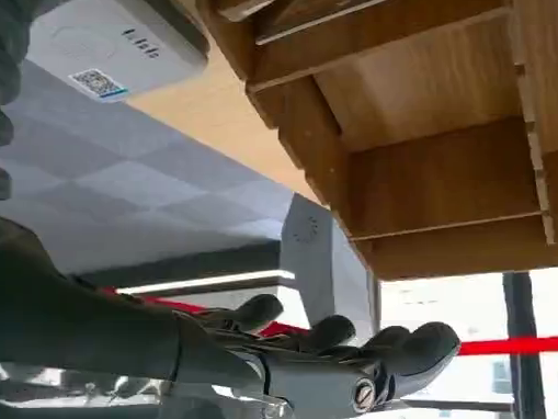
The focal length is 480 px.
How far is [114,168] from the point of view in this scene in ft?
7.995

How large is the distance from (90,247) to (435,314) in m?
2.791

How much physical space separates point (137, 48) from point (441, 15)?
6.62 inches

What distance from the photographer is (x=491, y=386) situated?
10.786ft

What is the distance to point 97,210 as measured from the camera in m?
3.044

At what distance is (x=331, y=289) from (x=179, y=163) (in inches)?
50.37

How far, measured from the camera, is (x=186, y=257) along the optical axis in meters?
4.107

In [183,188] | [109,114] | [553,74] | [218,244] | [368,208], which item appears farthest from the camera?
[218,244]

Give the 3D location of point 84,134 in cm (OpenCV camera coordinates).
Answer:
(-81.1, -31.7, 210.5)

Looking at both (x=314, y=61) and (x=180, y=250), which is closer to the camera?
(x=314, y=61)

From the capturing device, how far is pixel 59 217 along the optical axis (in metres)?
3.186

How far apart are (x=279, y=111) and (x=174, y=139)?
6.490 feet

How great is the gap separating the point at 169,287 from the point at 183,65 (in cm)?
404.7

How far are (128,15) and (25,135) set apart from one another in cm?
216.7

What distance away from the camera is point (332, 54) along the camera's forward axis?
0.571 feet

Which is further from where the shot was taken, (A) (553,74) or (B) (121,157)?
(B) (121,157)

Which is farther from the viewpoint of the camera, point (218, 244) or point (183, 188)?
point (218, 244)

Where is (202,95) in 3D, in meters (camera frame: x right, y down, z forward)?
(-0.054, -0.082, 0.351)

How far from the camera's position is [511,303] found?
324.5 cm

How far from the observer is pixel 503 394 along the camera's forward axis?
126.81 inches

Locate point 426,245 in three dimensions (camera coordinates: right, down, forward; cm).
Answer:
(8.2, 2.0, 25.5)

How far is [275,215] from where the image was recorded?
303.9 cm

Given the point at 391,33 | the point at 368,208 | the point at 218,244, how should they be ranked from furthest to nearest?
the point at 218,244
the point at 368,208
the point at 391,33
